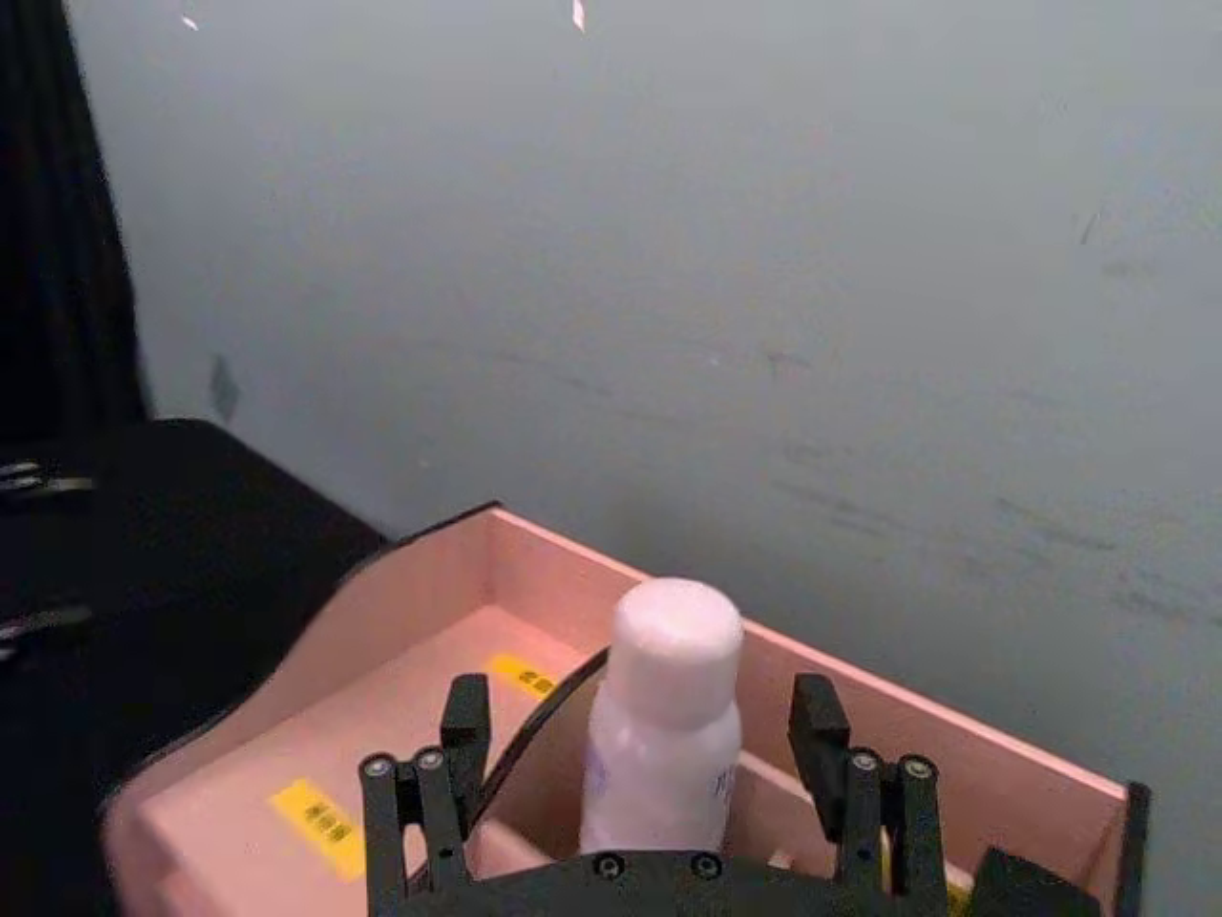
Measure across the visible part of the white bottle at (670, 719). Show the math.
Real size ≈ 4.2 cm
Endpoints: (590, 711), (740, 726)
Size in the image = √((740 - 590)² + (726 - 711)²) = 151 px
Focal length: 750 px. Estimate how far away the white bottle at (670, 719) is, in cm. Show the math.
Depth = focal length · real size / size in the image = 750 · 4.2 / 151 = 20.9 cm
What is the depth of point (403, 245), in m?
0.496
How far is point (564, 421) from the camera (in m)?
0.440
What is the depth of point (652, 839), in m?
0.209
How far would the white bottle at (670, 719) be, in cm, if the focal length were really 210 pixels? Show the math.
Depth = focal length · real size / size in the image = 210 · 4.2 / 151 = 5.8 cm
